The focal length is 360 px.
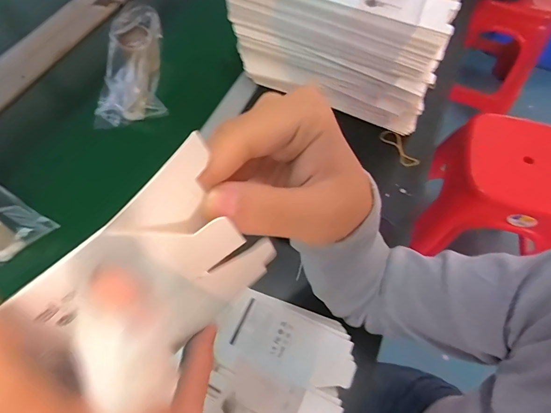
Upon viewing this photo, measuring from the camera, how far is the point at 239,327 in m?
0.353

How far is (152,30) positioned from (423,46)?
435mm

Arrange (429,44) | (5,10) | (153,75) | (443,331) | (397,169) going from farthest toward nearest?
(5,10)
(153,75)
(397,169)
(429,44)
(443,331)

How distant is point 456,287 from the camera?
281 millimetres

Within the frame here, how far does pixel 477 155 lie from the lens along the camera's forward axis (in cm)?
89.1

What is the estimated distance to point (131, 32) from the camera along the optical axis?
58.0 centimetres

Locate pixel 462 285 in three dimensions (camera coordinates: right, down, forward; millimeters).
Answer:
(144, 61, 277)

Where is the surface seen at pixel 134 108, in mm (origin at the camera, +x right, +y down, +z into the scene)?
(-214, -149, 547)

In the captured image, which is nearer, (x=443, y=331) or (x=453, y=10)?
(x=443, y=331)

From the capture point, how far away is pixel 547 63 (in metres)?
1.600

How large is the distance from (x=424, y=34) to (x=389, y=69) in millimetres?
61

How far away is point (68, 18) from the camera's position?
692 mm

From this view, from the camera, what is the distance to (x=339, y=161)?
0.528 feet

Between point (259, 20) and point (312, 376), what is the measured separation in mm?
431

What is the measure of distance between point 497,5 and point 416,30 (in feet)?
3.555

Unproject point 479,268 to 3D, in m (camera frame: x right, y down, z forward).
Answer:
(0.155, 0.047, 0.272)

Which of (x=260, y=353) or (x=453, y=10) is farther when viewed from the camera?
(x=453, y=10)

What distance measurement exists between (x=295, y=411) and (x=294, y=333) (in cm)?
6.8

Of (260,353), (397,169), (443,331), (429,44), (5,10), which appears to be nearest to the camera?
(443,331)

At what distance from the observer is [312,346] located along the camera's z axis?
353 millimetres

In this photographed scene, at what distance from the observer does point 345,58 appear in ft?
1.533

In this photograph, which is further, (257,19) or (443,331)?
(257,19)

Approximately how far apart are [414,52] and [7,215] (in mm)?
531
